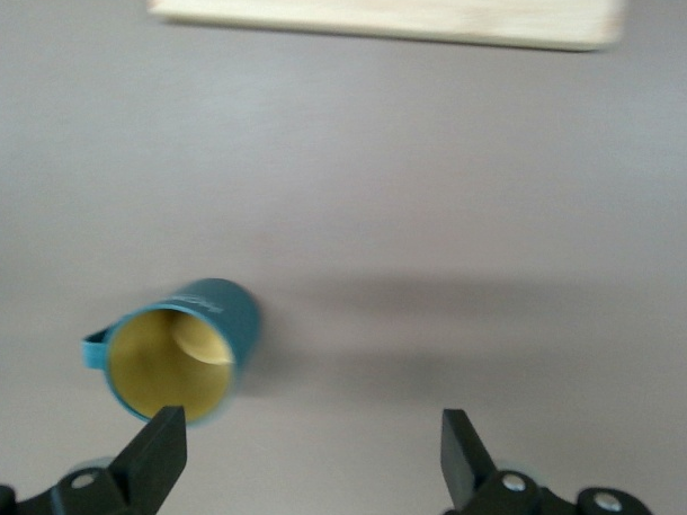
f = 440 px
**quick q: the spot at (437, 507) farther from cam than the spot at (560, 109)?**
yes

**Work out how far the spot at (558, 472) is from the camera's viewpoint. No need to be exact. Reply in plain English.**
It's roughly 38 centimetres from the lens.

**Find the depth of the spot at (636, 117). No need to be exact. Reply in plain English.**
It's roughly 33 centimetres from the lens.

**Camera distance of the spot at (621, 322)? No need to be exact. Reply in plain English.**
36 centimetres, roughly.

